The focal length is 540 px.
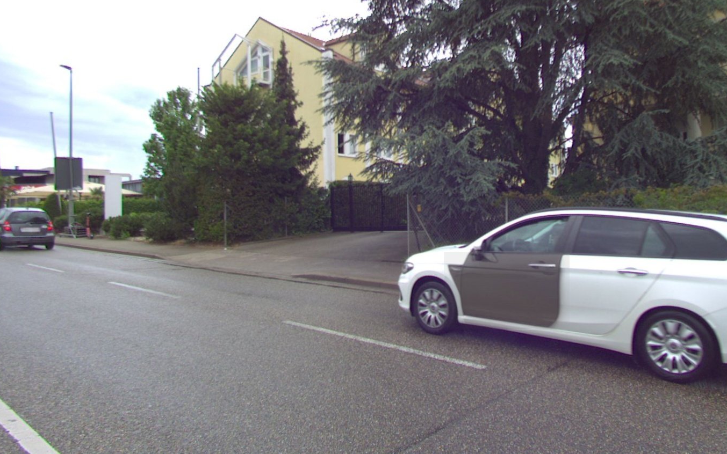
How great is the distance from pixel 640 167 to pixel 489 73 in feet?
18.6

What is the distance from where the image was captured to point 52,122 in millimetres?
33040

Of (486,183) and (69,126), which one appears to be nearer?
(486,183)

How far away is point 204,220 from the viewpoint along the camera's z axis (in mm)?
19493

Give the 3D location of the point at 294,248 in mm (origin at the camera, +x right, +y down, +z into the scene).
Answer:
(-2274, 676, 18184)

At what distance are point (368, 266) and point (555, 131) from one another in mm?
7069

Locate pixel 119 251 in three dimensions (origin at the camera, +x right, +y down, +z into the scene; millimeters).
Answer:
(-8830, 825, 20396)

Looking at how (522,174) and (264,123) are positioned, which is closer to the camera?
(522,174)

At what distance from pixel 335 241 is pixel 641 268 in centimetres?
1502

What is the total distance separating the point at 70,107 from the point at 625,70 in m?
28.5

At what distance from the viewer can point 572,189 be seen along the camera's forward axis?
12858 millimetres

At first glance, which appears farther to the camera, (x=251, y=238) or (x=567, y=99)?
(x=251, y=238)

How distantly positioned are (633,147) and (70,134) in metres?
28.3

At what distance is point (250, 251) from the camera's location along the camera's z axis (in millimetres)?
18169

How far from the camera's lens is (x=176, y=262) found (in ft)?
55.0

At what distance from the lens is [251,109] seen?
19.6 metres

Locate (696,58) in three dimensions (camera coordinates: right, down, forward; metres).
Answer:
(6.81, -3.35, 10.28)

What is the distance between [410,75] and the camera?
1211 cm

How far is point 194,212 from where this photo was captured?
2033 centimetres

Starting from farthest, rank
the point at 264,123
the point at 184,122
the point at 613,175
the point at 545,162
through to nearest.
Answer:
the point at 184,122
the point at 264,123
the point at 545,162
the point at 613,175

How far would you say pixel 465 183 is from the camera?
11.7 meters

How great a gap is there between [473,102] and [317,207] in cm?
792

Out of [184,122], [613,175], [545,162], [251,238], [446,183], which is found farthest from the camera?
[184,122]
